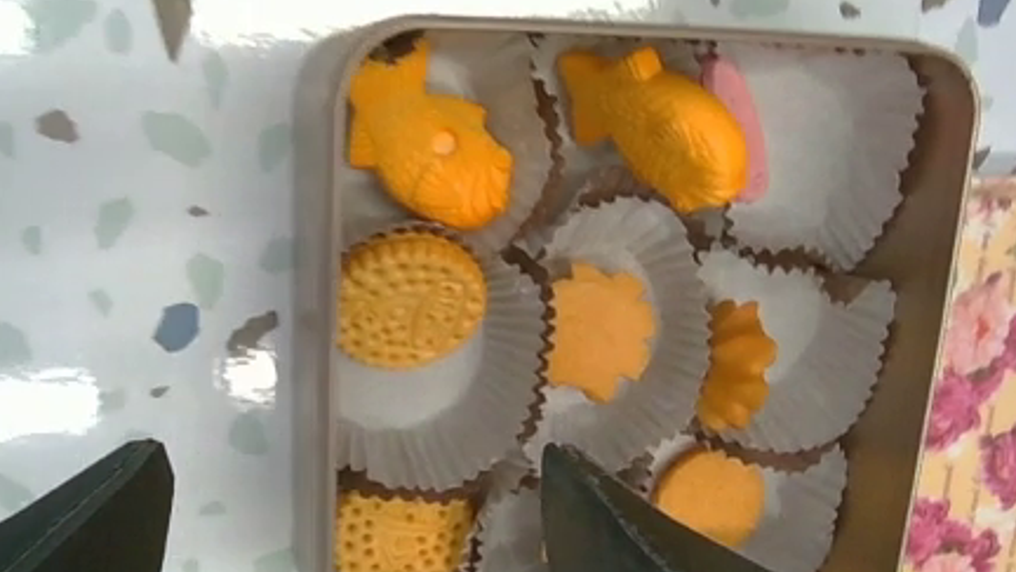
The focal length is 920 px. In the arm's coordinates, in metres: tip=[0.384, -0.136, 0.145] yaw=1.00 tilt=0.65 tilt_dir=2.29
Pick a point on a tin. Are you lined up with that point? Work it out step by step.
Tin: pixel (321, 328)
Going straight down, the gripper lands at: (278, 295)
Gap right in the image ≈ 0.006 m
Gap up in the image ≈ 0.002 m
Image right, in the arm's axes = (cos(yaw), sin(yaw)) = (cos(1.00), sin(1.00)) = (0.540, 0.841)
Image up, in the arm's axes = (-sin(yaw), cos(yaw)) = (-0.841, 0.540)
Move = gap right · image right + gap up · image up = 0.006 · (0.540, 0.841) + 0.002 · (-0.841, 0.540) = (0.002, 0.006) m
Goal = tip + move = (0.384, -0.136) + (0.002, 0.006) = (0.386, -0.130) m
Distance to move = √(0.002² + 0.006²) = 0.006 m
Lined up (within 0.02 m)? 0.006 < 0.02, so yes
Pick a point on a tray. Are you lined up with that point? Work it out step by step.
Tray: pixel (934, 302)
Going straight down, the gripper lands at: (278, 295)
Gap right in the image ≈ 0.186 m
Gap up in the image ≈ 0.002 m
Image right, in the arm's axes = (cos(yaw), sin(yaw)) = (cos(1.00), sin(1.00)) = (0.540, 0.841)
Image up, in the arm's axes = (-sin(yaw), cos(yaw)) = (-0.841, 0.540)
Move = gap right · image right + gap up · image up = 0.186 · (0.540, 0.841) + 0.002 · (-0.841, 0.540) = (0.099, 0.158) m
Goal = tip + move = (0.384, -0.136) + (0.099, 0.158) = (0.483, 0.022) m
Distance to move = √(0.099² + 0.158²) = 0.186 m
Lined up (within 0.02 m)? 0.186 ≥ 0.02, so no
